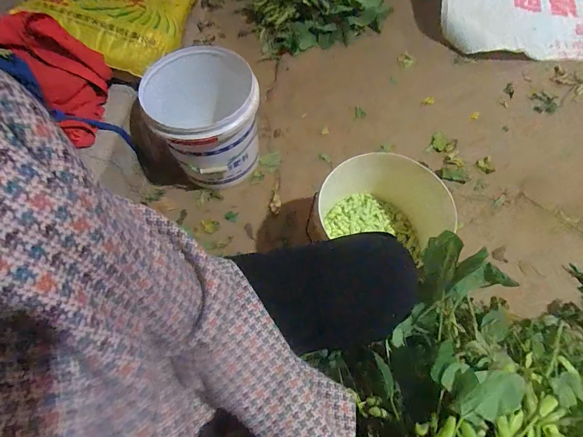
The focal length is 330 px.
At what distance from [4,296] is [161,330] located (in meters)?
0.141

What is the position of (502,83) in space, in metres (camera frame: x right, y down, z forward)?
(0.641, -0.412, 1.010)

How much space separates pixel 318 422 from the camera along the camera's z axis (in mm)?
331

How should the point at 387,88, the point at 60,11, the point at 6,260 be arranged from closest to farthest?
the point at 6,260 < the point at 60,11 < the point at 387,88

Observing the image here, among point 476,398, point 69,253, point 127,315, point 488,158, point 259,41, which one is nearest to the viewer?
point 69,253

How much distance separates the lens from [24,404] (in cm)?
15.2

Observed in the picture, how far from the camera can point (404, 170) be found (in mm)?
681

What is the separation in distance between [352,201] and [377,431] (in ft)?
1.422

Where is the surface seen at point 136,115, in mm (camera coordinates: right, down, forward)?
(-383, -254, 821)

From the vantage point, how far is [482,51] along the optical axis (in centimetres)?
103.4

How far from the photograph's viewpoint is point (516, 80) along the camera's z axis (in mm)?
1005

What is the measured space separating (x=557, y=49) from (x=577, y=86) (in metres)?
0.145

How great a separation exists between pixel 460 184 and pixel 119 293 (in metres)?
0.875

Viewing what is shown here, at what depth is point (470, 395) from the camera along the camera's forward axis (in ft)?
1.263

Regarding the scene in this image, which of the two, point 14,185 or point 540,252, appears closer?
point 14,185

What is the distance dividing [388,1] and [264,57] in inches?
18.47

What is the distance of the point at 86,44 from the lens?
0.741 m

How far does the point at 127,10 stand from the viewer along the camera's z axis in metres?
0.770

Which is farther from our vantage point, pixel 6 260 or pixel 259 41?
pixel 259 41

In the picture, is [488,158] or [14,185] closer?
[14,185]

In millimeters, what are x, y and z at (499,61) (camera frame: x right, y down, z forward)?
(641, -485, 1028)

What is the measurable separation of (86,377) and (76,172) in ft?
0.376

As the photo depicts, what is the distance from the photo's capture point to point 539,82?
993 mm
